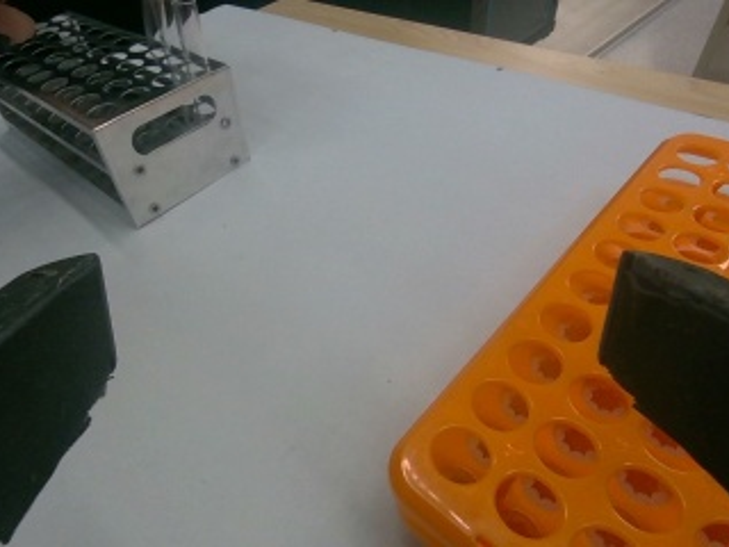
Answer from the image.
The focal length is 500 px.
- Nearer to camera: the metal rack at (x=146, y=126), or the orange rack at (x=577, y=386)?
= orange rack
